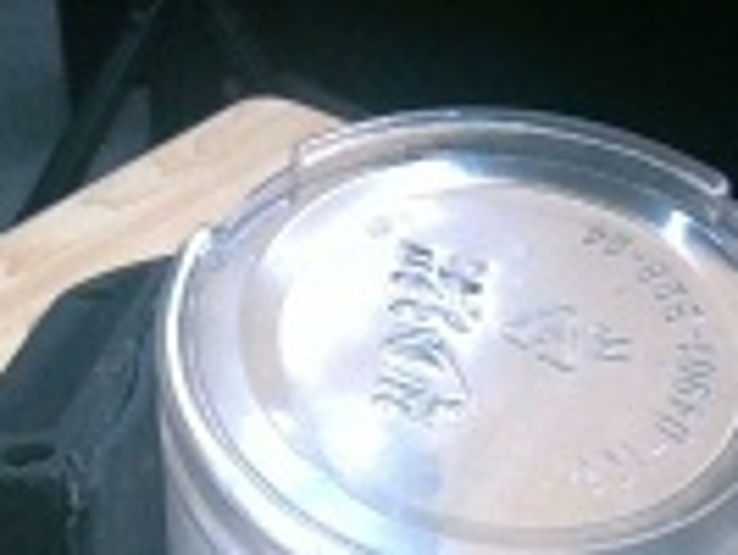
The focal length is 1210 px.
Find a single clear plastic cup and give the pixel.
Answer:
(507, 480)

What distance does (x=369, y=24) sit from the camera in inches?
55.36

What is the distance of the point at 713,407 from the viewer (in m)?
0.083

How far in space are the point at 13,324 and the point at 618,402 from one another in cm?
49.2

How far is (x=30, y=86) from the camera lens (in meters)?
2.031

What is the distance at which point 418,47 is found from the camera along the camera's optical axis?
4.503ft

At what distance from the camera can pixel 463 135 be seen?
105 millimetres

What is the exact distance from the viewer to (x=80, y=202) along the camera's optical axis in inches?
24.94

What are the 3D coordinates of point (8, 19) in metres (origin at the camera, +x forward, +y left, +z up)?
(2.246, 0.666, 0.475)

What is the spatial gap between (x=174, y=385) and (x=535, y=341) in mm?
26

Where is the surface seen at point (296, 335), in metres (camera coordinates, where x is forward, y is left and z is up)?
(0.087, 0.005, -0.004)

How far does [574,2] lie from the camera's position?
48.16 inches

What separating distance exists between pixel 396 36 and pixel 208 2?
0.994ft

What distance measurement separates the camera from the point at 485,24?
1.301 m
